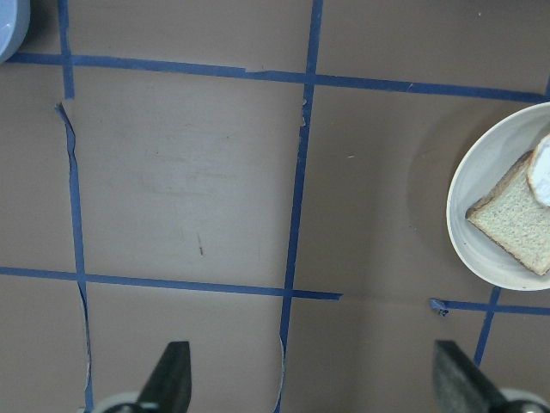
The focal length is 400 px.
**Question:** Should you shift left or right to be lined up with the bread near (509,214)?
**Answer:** right

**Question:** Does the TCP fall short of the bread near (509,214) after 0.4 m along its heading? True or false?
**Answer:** False

